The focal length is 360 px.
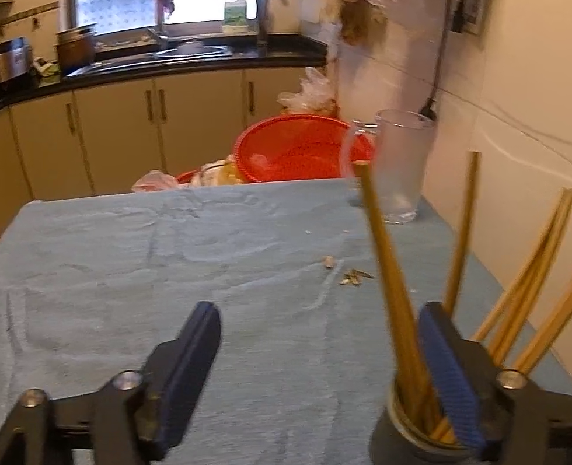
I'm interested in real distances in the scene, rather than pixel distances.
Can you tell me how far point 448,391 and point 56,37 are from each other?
2.213m

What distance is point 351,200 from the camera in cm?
55.0

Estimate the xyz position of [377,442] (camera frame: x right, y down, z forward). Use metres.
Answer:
(0.061, 0.150, 0.218)

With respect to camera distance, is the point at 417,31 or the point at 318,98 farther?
the point at 318,98

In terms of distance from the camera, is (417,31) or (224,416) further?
(417,31)

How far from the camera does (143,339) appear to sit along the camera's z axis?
12.97 inches

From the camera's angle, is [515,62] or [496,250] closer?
[515,62]

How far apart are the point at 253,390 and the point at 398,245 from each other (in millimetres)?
274

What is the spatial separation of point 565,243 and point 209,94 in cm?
133.1

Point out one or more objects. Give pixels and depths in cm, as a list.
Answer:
- blue tablecloth [160,269]: 41.4 cm

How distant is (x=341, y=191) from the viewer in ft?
1.880

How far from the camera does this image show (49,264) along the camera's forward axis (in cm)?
40.8

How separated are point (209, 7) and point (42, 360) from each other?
1.955m

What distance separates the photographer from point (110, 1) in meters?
1.554

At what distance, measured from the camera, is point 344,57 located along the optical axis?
1156mm

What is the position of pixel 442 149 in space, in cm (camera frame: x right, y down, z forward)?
(31.7, -16.8, 66.8)

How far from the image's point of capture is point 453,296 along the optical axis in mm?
160

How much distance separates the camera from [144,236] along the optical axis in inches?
18.31
